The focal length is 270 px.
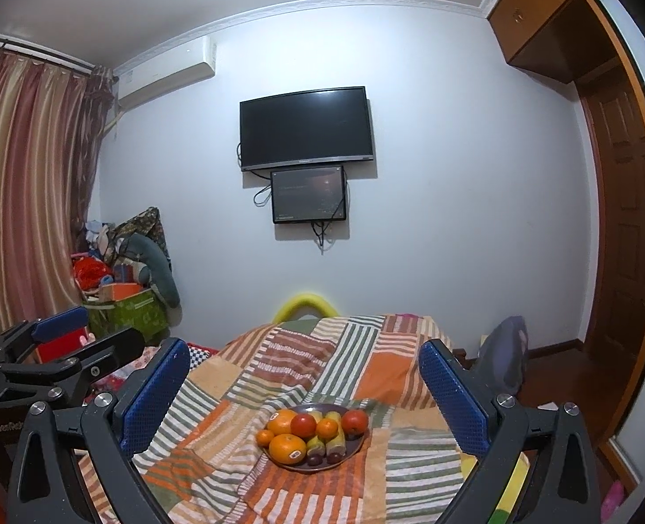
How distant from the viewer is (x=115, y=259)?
1.43 m

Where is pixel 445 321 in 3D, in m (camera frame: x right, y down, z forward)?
(0.736, 0.350, 1.494)

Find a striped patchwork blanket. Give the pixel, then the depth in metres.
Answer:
(311, 495), 0.297 metres

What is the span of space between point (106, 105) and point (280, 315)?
2.23 metres

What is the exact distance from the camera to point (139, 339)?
12.8 centimetres

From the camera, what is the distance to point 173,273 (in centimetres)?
165.3

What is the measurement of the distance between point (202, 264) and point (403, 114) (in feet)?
4.96

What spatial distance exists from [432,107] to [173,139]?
5.415 ft

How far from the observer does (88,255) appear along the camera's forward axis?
1.42 metres

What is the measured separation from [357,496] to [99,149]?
256.9cm

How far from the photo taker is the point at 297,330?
2.620 feet

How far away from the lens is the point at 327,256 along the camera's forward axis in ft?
5.00

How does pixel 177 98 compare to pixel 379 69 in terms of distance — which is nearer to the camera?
pixel 379 69

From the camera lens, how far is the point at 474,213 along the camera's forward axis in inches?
54.48

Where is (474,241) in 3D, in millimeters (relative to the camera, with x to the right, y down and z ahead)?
(876, -120, 1407)

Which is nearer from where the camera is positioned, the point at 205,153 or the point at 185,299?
the point at 205,153

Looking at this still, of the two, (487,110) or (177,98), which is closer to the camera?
(487,110)

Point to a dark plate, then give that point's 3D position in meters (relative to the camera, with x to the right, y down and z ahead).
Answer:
(355,449), at (0.063, 0.321, 0.391)

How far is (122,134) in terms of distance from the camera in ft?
5.10
